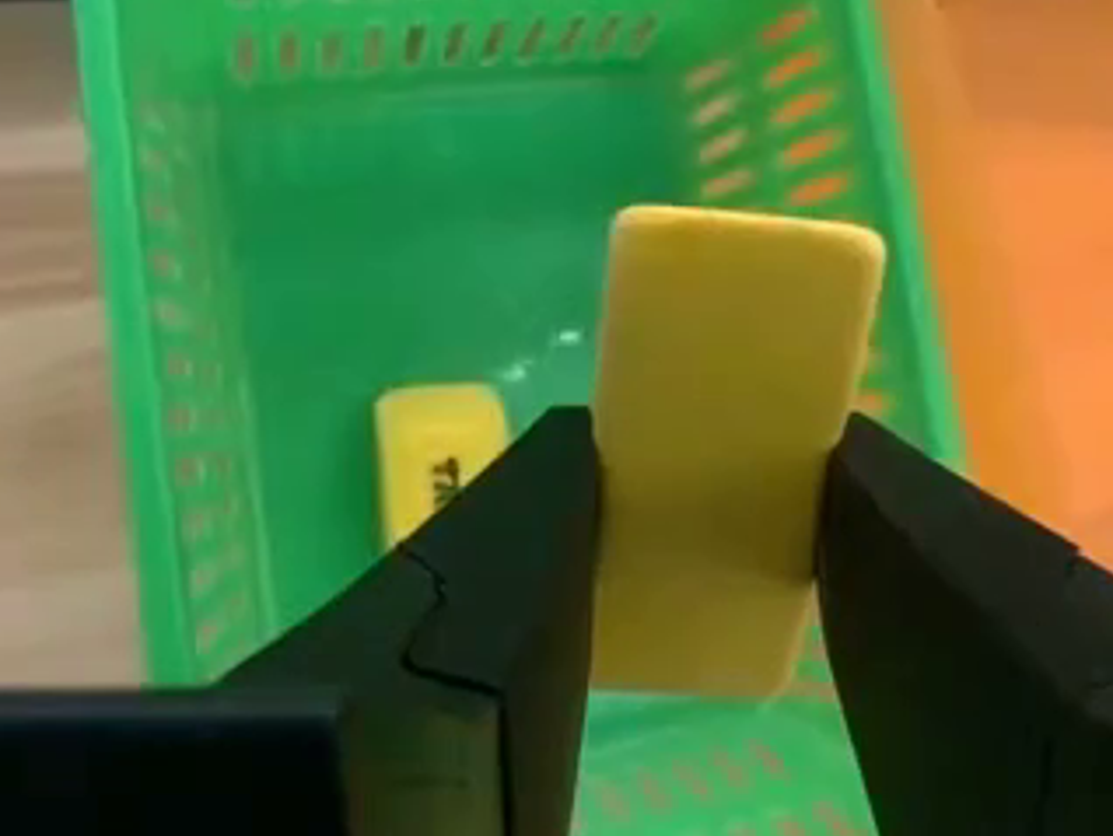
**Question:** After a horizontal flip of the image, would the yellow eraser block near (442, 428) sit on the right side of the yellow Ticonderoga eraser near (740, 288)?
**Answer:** yes

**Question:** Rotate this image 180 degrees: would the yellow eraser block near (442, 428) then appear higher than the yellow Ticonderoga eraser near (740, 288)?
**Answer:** yes

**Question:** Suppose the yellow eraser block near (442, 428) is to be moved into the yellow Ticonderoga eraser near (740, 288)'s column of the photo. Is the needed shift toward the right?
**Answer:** yes

